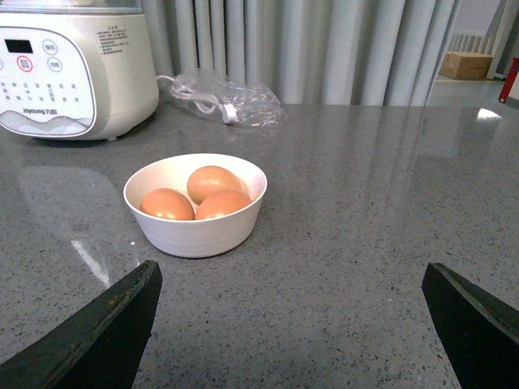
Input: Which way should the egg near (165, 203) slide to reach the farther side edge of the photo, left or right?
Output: right
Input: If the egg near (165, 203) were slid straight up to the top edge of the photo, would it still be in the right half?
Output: no
